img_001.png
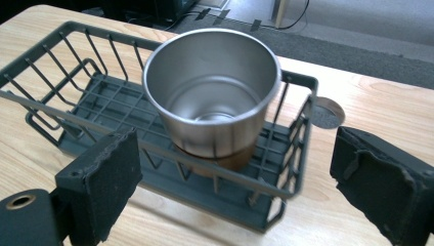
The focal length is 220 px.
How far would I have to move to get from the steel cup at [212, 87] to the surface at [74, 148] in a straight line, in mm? 167
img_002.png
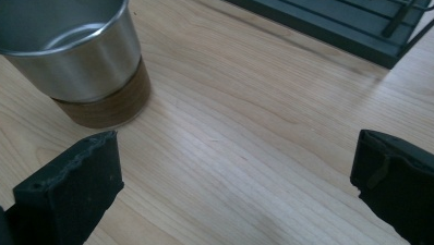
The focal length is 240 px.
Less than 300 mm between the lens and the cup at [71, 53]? Yes.
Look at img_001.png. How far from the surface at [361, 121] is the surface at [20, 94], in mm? 440
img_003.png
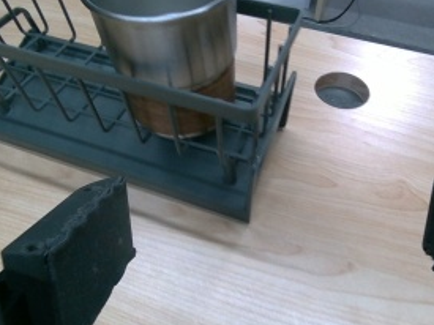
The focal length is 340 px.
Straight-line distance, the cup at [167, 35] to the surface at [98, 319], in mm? 162
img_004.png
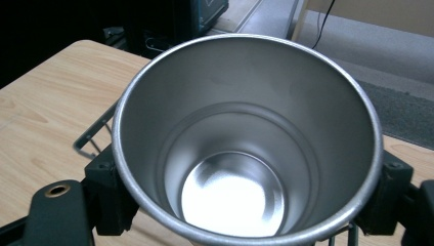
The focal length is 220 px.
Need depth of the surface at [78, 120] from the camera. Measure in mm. 339
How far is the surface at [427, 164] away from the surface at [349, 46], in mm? 1645
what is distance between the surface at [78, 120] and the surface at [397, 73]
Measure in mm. 1837
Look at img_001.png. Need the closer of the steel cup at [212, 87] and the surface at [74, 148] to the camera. steel cup at [212, 87]
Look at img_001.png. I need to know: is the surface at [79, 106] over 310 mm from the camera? No.
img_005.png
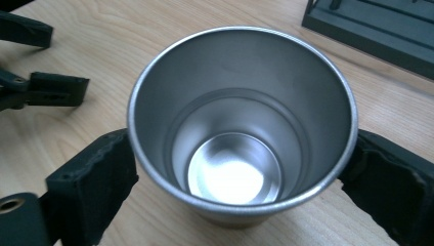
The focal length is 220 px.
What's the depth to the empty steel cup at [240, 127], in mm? 148
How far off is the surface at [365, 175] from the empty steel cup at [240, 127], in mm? 83
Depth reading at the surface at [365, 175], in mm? 73
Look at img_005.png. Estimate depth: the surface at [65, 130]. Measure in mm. 175
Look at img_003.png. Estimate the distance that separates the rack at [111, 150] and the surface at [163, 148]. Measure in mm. 39
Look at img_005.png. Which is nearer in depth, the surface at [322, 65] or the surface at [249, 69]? surface at [322, 65]
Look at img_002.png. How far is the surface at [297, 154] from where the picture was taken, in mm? 173
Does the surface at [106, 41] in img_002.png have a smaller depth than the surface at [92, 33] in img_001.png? Yes.
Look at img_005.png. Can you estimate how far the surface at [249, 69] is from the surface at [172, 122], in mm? 48
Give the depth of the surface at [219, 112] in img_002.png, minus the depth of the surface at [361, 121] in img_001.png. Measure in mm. -71
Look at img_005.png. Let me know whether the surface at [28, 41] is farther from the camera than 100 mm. Yes.
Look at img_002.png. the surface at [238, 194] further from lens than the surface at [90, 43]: Yes.
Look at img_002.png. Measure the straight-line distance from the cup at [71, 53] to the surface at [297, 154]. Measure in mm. 152
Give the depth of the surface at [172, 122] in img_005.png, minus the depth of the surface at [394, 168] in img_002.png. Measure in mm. 48
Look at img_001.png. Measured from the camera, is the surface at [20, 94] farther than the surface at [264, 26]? No.
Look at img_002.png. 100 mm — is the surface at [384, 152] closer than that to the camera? Yes.
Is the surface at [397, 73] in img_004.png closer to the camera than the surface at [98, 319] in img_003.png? No.
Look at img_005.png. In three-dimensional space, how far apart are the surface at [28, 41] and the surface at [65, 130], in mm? 112
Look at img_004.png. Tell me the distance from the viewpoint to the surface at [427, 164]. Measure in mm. 302
